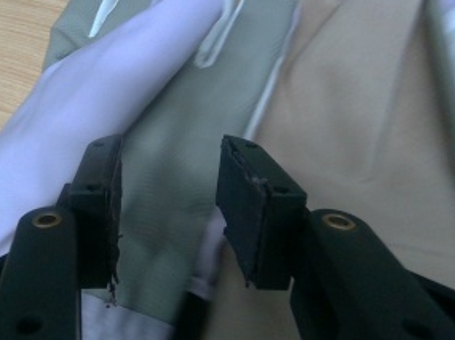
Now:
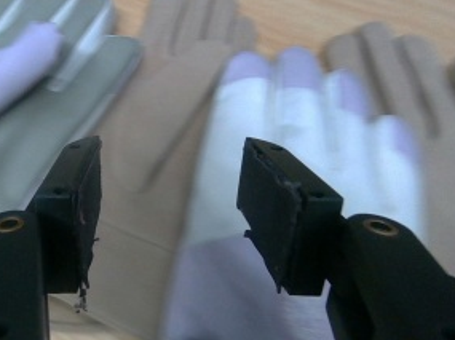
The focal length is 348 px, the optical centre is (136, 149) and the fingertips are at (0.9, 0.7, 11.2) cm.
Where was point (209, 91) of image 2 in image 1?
[421, 26]
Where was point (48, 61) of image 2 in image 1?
[214, 13]
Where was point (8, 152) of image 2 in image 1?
[174, 153]
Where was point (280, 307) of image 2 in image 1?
out of view
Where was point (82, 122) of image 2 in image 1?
[258, 97]
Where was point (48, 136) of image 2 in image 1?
[223, 121]
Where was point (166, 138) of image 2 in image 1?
[380, 99]
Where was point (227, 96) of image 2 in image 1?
out of view
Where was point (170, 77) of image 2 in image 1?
[351, 22]
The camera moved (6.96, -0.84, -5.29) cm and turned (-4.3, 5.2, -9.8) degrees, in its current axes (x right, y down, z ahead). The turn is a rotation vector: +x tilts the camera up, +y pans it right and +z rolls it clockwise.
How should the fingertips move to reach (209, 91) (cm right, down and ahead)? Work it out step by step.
Match in image 1: (421, 26)
Lens distortion: small
Without the rotation = (421, 26) rotated by (4.3, -5.2, 9.8) degrees = (395, 52)
Parallax in x = 395 - 209 = 186 px
Pixels from centre = 395 - 136 = 259 px
Depth = (focal length * move right - pixels from centre * move ahead) / parallax = (348 * 6.96 - 259 * (-5.29)) / 186 = (2422.08 - (-1370.11)) / 186 = 3792.19 / 186 = 20.4 cm
Right of the camera = (x - centre x) * depth / focal length = (209 - 136) * 20.4 / 348 = 4.3 cm
Down from the camera = (y - centre y) * depth / focal length = (91 - 149) * 20.4 / 348 = -3.4 cm
From the fingertips = (right, down, depth) - fingertips = (4.3, -3.4, 20.4) - (0.9, 0.7, 11.2) = (3.4, -4.1, 9.2) cm
Would closing now pinch that exact spot? no
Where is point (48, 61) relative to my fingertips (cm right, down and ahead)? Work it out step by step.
Match in image 1: (214, 13)
Lens distortion: small
Without the rotation = (214, 13) rotated by (4.3, -5.2, 9.8) degrees = (208, -2)
Parallax in x = 208 - 48 = 160 px
Pixels from centre = 208 - 136 = 72 px
Depth = (focal length * move right - pixels from centre * move ahead) / parallax = (348 * 6.96 - 72 * (-5.29)) / 160 = (2422.08 - (-380.88)) / 160 = 2802.96 / 160 = 17.5 cm
Right of the camera = (x - centre x) * depth / focal length = (48 - 136) * 17.5 / 348 = -4.4 cm
Down from the camera = (y - centre y) * depth / focal length = (61 - 149) * 17.5 / 348 = -4.4 cm
From the fingertips = (right, down, depth) - fingertips = (-4.4, -4.4, 17.5) - (0.9, 0.7, 11.2) = (-5.3, -5.1, 6.3) cm
Would closing now pinch that exact spot? no
